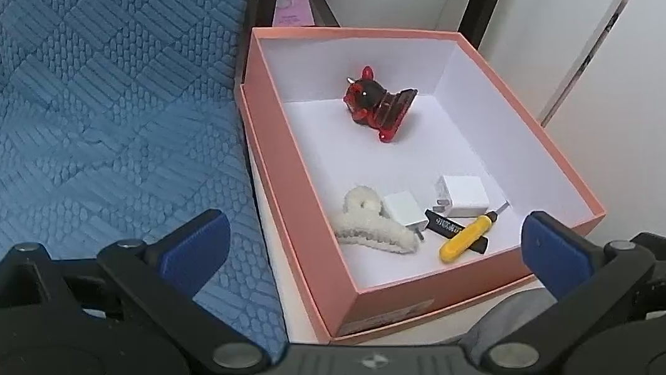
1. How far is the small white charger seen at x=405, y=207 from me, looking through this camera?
0.510 m
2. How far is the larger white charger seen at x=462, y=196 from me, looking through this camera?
0.547 m
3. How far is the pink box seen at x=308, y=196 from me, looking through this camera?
0.384 m
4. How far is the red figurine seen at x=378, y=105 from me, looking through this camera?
0.605 m
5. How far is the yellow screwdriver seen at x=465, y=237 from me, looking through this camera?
0.499 m
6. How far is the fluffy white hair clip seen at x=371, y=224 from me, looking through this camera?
0.475 m
